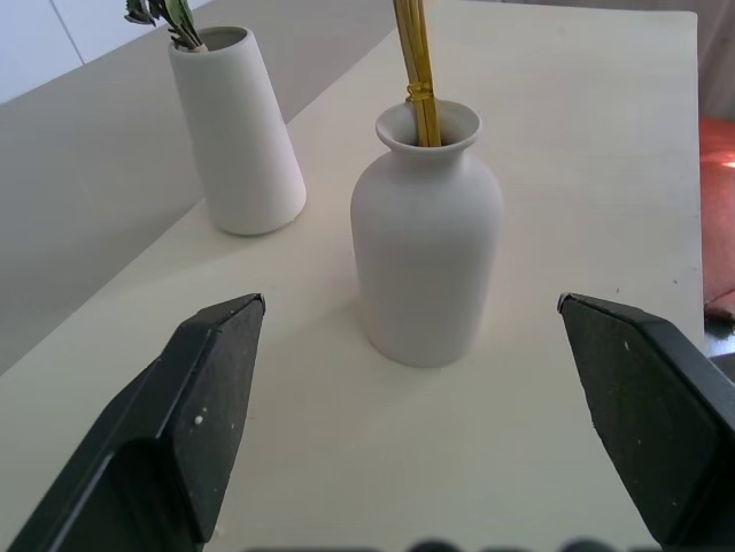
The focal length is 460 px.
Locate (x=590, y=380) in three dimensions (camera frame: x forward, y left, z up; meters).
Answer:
(0.090, -0.045, -0.020)

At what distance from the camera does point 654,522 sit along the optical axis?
71mm

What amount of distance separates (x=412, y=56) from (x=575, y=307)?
14.7cm

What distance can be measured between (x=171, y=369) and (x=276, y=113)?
0.967ft

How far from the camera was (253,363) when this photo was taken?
0.096m

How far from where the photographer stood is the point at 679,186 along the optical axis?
377 millimetres

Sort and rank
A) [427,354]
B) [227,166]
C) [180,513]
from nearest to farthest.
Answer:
[180,513]
[427,354]
[227,166]

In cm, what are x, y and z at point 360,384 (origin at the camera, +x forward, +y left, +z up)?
(27.2, 0.5, -6.3)

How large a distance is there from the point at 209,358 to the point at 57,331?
1.034 ft

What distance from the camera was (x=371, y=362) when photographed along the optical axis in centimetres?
28.1

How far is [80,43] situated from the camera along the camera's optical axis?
66.2 cm

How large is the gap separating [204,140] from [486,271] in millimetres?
212

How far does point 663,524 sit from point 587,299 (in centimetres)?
4.2

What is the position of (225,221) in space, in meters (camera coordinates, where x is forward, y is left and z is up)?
(0.361, 0.113, 0.047)

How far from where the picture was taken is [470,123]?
0.678ft

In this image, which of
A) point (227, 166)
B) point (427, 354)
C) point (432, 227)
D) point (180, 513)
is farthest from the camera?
point (227, 166)

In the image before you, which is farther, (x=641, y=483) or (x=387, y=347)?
(x=387, y=347)

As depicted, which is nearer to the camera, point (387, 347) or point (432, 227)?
point (432, 227)

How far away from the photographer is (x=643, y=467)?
7.4cm

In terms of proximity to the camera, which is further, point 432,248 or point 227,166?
point 227,166

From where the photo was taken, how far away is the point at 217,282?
0.339m

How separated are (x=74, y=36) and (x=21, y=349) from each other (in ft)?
1.846

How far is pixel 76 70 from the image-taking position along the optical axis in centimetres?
65.2
